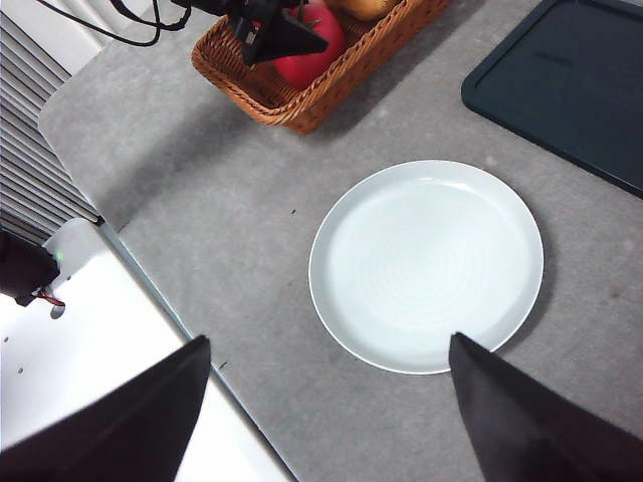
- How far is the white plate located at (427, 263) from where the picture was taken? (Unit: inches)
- About 15 in
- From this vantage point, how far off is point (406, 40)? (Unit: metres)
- About 0.49 m
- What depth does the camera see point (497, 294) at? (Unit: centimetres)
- About 35 cm
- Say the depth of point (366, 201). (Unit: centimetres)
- About 42 cm
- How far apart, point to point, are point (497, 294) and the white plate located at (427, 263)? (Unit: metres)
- About 0.06 m
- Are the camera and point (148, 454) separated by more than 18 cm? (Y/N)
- N
